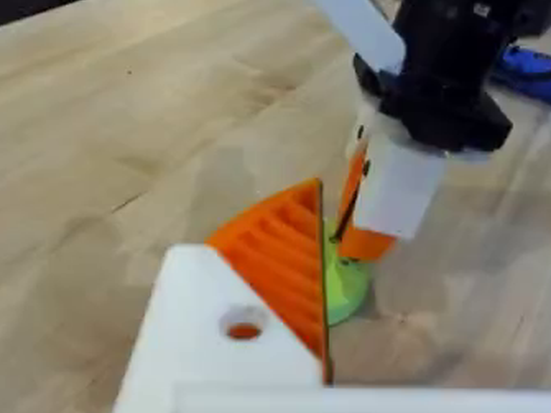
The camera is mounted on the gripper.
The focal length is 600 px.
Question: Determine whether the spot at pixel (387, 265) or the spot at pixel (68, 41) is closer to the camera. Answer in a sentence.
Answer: The spot at pixel (387, 265) is the nearer one.

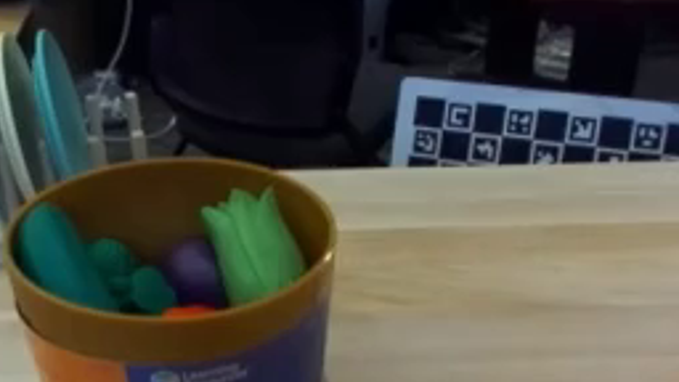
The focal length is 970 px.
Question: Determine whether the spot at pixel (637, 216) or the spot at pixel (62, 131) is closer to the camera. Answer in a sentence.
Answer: The spot at pixel (62, 131) is the nearer one.

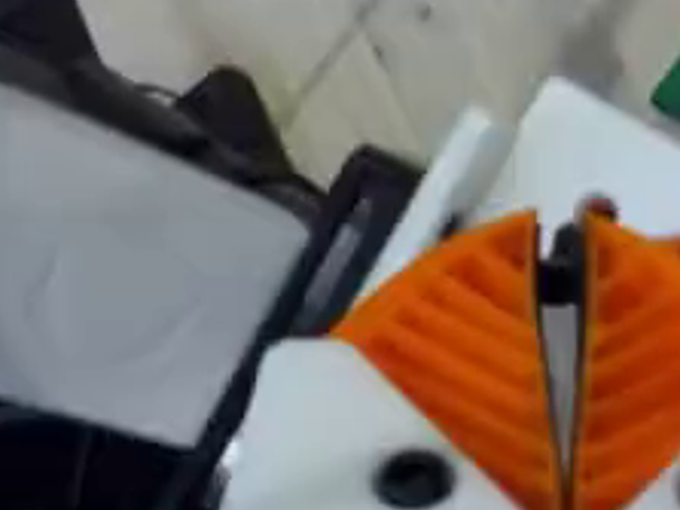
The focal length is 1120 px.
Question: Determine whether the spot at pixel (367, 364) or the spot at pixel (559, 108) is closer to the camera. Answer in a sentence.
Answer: The spot at pixel (367, 364) is the nearer one.

